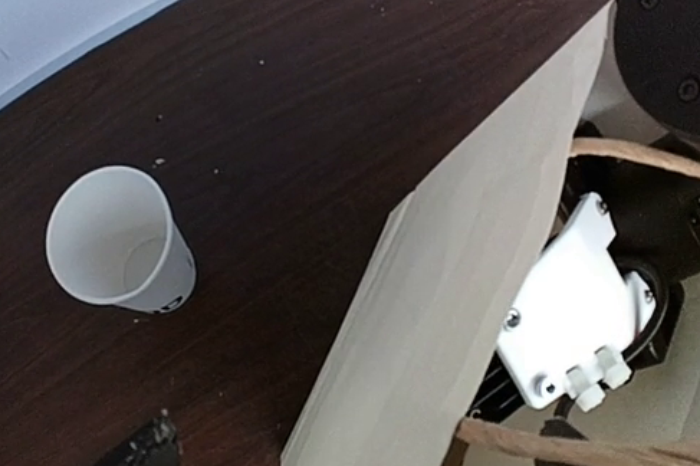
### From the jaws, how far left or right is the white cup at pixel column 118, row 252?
I'd say 18.6 cm to the left.

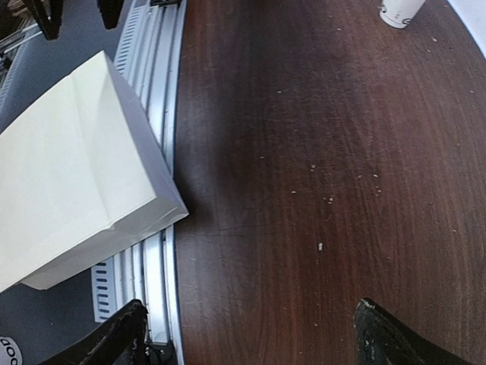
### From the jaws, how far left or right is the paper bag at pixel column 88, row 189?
I'd say 15.2 cm to the left.

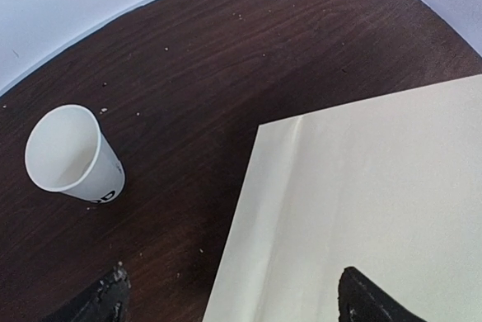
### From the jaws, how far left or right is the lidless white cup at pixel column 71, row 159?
I'd say 19.4 cm to the left.

